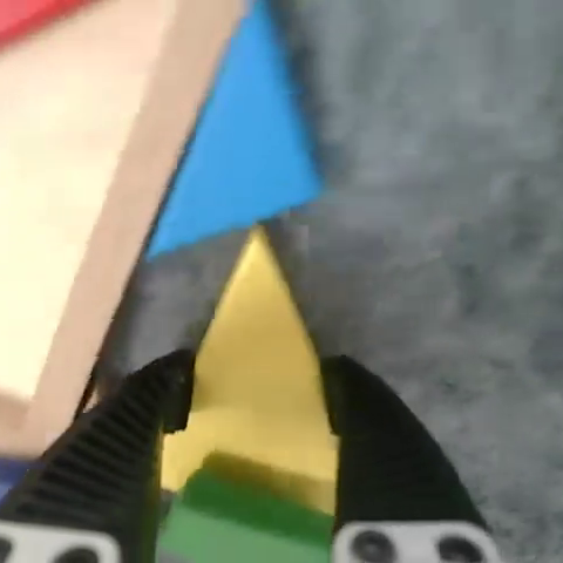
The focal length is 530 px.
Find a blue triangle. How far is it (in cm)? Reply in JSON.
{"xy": [242, 164], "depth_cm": 9.1}
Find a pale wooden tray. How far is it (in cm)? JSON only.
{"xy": [115, 205], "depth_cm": 9.5}
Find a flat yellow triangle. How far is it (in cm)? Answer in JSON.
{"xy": [258, 340], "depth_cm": 11.1}
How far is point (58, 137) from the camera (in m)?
0.097
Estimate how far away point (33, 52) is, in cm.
9.1
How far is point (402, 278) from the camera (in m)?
0.111
